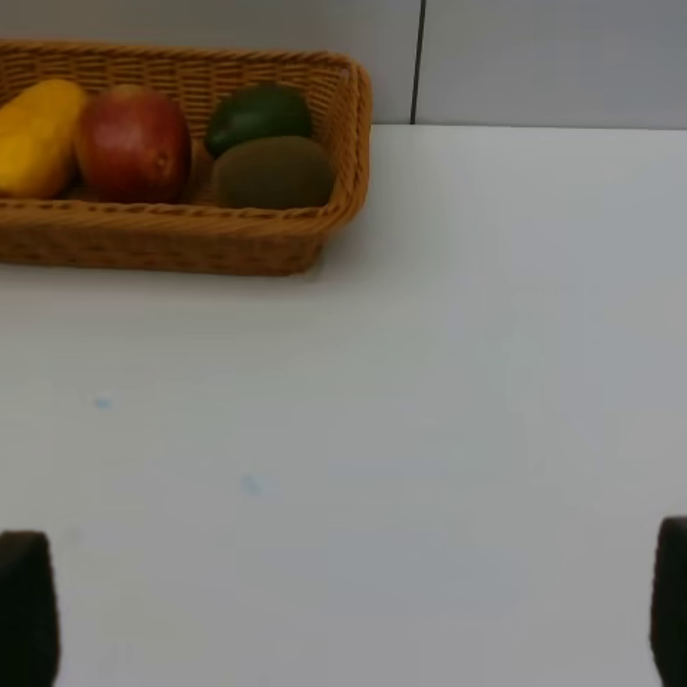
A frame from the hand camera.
you're the gripper. is the orange basket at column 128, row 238 less than 72 cm from your fingertips?
(a) Yes
(b) No
a
